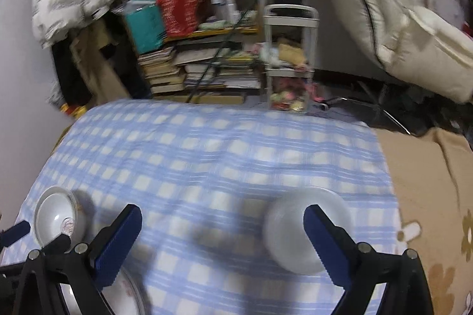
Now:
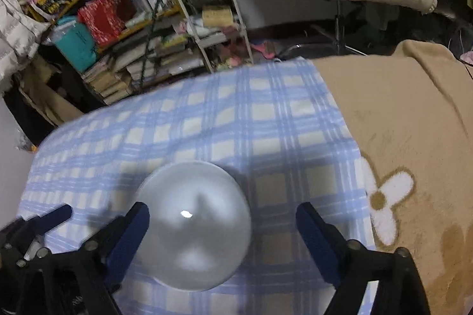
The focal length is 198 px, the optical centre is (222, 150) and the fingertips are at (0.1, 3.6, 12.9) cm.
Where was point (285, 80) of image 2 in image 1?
[359, 143]
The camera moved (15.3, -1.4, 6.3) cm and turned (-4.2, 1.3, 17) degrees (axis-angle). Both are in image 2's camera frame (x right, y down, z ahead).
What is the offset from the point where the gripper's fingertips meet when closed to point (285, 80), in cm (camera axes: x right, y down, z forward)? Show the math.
Match in image 1: (359, 143)
Lens distortion: too large to triangulate
Estimated depth: about 26.3 cm
Right of the camera: about 9.1 cm
Down from the camera: about -10.0 cm
Offset = (right, down, depth) - fingertips = (9.1, -10.0, 26.3) - (0.1, 3.6, 12.9) = (9.0, -13.6, 13.4) cm
Between the fingers? no
